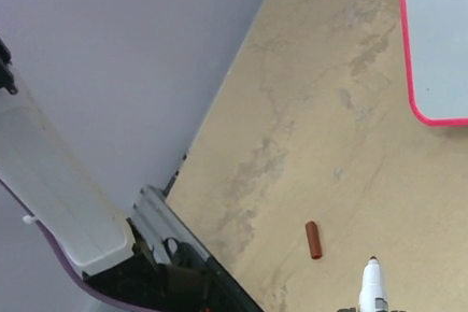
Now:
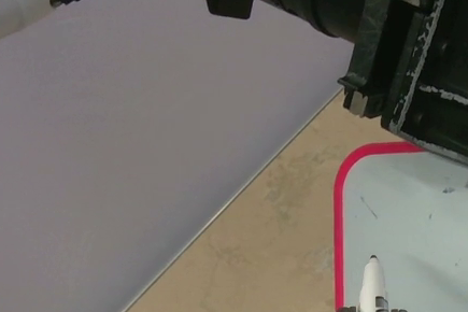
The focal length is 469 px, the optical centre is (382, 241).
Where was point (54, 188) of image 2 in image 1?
[113, 21]
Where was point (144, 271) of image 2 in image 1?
[208, 91]
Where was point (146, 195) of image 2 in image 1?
[188, 16]
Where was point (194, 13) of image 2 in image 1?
out of view
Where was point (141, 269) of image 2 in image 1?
[204, 90]
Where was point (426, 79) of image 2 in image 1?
out of view
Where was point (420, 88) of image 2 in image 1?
out of view
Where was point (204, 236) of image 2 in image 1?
[247, 40]
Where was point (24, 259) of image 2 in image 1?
[112, 91]
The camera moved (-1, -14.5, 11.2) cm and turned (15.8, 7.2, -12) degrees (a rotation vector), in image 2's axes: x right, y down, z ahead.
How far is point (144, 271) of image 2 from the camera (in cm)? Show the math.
In image 1: (208, 91)
Lens distortion: small
With the camera's turn undone = (208, 91) rotated by (-15.8, -7.2, 12) degrees = (172, 182)
Disparity in y = 182 − 271 = -89 px
Pixels from centre = 182 − 241 = -59 px
Depth = (focal length × move down − pixels from centre × move ahead) / disparity = (469 × (-14.5) − (-59) × 11.2) / (-89) = (-6800.5 − (-660.8)) / (-89) = -6139.7 / (-89) = 69.0 cm
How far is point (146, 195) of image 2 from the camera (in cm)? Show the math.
In image 1: (188, 16)
Lens distortion: small
With the camera's turn undone = (188, 16) rotated by (-15.8, -7.2, 12) degrees = (175, 113)
Disparity in y = 113 − 195 = -82 px
Pixels from centre = 113 − 241 = -128 px
Depth = (focal length × move down − pixels from centre × move ahead) / disparity = (469 × (-14.5) − (-128) × 11.2) / (-82) = (-6800.5 − (-1433.6)) / (-82) = -5366.9 / (-82) = 65.4 cm
